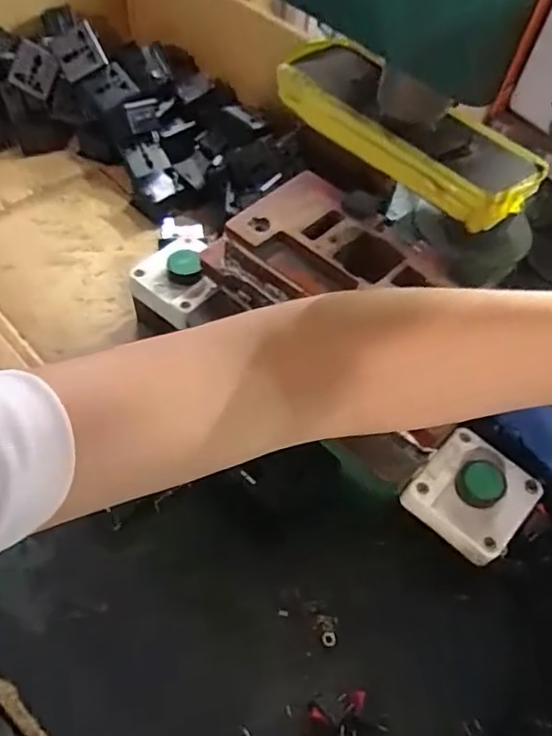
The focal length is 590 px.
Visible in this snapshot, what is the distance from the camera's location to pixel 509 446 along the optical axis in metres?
0.432

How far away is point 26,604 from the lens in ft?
1.185

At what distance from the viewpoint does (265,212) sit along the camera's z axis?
16.64 inches

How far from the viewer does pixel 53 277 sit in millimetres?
511

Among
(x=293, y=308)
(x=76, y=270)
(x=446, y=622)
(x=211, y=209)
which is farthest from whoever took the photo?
(x=211, y=209)

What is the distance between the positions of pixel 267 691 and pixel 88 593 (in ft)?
0.425

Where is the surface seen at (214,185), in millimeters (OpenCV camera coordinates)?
(-58, -169, 568)

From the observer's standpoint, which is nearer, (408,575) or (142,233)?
(408,575)

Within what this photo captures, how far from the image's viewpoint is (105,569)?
0.378m

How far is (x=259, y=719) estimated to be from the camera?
0.333m

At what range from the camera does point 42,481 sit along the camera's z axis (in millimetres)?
190

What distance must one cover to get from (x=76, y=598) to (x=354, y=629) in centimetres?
18.1

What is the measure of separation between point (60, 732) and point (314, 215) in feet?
1.209

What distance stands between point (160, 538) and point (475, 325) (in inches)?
9.93

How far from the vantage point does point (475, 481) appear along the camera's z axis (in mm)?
371

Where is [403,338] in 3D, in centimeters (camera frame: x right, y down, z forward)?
(5.1, -1.1, 24.0)

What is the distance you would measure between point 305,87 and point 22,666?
1.229ft

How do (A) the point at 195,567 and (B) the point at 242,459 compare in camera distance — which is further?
(A) the point at 195,567

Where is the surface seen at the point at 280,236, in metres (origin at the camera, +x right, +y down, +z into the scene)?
(0.003, -0.089, 0.411)

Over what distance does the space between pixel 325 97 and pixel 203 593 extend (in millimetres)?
305

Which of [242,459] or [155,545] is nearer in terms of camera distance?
[242,459]

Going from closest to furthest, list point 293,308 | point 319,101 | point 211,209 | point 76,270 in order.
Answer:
point 293,308 → point 319,101 → point 76,270 → point 211,209

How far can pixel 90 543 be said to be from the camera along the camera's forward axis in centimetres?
38.3
